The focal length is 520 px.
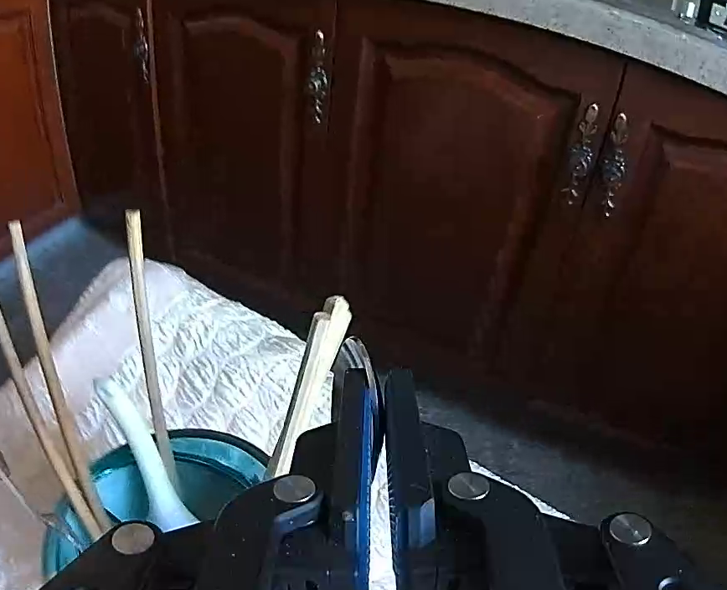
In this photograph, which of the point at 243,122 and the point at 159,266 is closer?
the point at 159,266

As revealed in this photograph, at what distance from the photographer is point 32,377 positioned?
0.355 m

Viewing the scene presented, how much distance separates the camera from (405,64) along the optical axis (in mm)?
655

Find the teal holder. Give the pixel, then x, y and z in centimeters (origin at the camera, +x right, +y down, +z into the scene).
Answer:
[193, 469], at (-8.2, 8.6, 23.4)

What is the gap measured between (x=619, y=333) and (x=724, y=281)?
0.187m

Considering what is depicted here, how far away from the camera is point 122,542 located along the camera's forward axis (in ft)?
0.224

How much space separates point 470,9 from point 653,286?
1.488 ft

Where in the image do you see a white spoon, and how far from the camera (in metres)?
(147, 456), 0.218 metres

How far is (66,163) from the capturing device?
1184 mm

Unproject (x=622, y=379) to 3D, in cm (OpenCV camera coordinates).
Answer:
(42.4, 14.5, 76.9)

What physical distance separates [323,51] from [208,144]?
1.080ft

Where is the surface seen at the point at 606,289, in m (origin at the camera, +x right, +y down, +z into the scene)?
(0.354, -0.003, 0.698)

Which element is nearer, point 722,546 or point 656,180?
point 656,180

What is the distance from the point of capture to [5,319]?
1.071 m

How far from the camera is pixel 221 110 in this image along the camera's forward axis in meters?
0.852

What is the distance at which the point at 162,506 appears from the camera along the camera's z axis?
8.79 inches

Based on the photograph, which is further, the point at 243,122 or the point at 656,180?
the point at 243,122

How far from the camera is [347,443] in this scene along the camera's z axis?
94 millimetres
